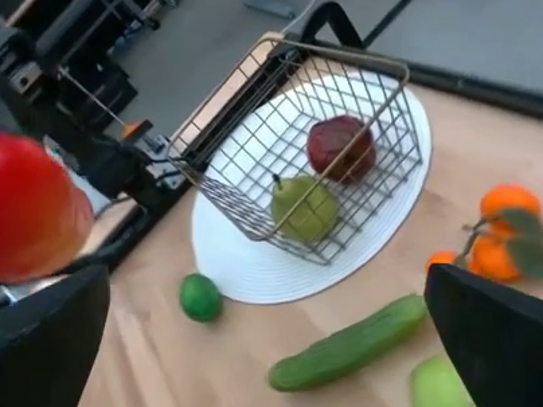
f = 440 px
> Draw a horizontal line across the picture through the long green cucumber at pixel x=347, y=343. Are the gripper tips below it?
No.
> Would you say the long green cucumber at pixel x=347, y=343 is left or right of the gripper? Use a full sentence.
Measured against the claw, the long green cucumber at pixel x=347, y=343 lies right.
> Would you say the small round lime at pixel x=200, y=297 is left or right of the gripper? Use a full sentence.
Measured against the claw, the small round lime at pixel x=200, y=297 lies left.
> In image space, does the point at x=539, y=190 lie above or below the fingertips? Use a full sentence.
The point at x=539, y=190 appears above the fingertips in the photo.
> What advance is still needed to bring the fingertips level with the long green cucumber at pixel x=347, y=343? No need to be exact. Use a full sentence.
Depth-wise, along the approach, the long green cucumber at pixel x=347, y=343 lies in front of the fingers by 9 inches.
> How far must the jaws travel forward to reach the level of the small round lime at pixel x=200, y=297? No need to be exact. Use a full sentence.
The axial distance from the jaws to the small round lime at pixel x=200, y=297 is 14 inches.
